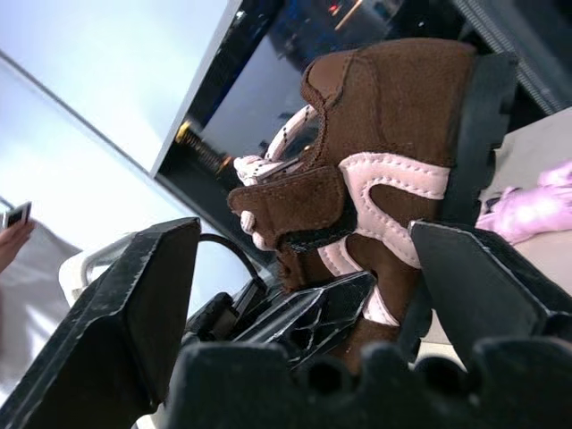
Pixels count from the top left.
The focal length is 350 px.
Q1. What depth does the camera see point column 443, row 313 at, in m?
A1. Around 0.088 meters

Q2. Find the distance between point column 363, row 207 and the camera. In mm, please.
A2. Around 112 millimeters

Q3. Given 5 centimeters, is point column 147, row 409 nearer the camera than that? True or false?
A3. False

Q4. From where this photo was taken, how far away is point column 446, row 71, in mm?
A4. Around 101 millimeters

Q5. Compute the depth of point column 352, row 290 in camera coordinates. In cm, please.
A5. Around 11.8 centimeters

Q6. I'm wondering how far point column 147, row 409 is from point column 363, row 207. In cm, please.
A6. Around 7.8 centimeters

